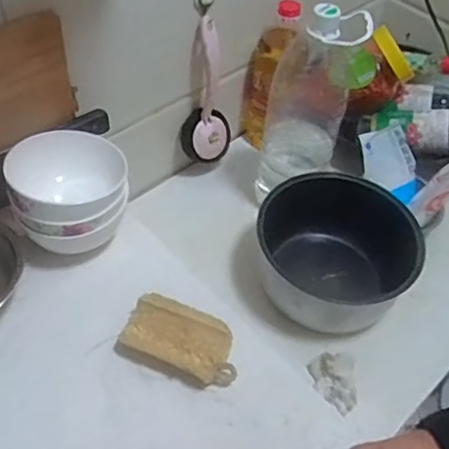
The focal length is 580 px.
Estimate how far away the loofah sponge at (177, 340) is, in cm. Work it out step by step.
Edges: (125, 324), (237, 374)
Actual size ≈ 11.7 cm
Apparent size = sqrt((237 - 125)^2 + (374 - 324)^2) = 123 px
Distance = focal length * actual size / apparent size = 580 * 11.7 / 123 = 55.2 cm
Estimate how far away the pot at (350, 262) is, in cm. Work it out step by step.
Edges: (259, 252), (425, 252)
Actual size ≈ 22.1 cm
Apparent size = 425 - 259 = 166 px
Distance = focal length * actual size / apparent size = 580 * 22.1 / 166 = 77.2 cm
